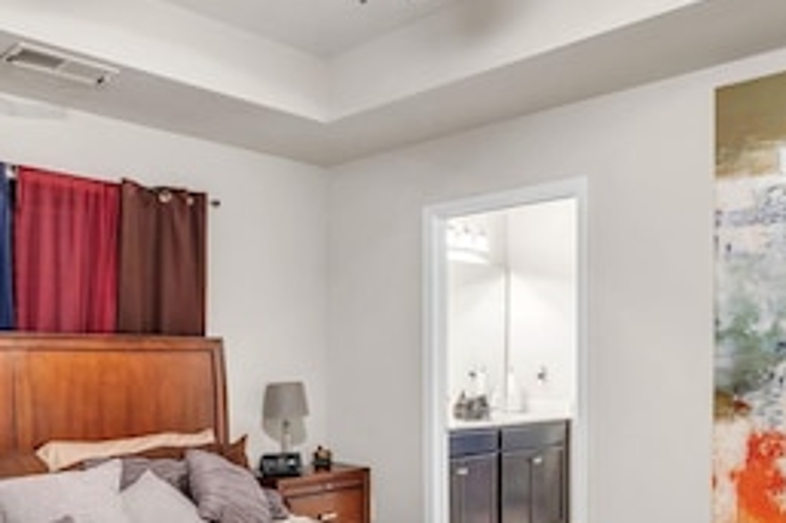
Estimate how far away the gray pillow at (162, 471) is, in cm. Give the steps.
Edges: (121, 475), (187, 477)
Real size ≈ 26.3 cm
Size in pixels = √((187 − 121)² + (477 − 475)²) = 66 px
Focal length ≈ 800 px
Distance from the camera = focal length × real size / size in pixels = 800 × 26.3 / 66 = 318.8 cm
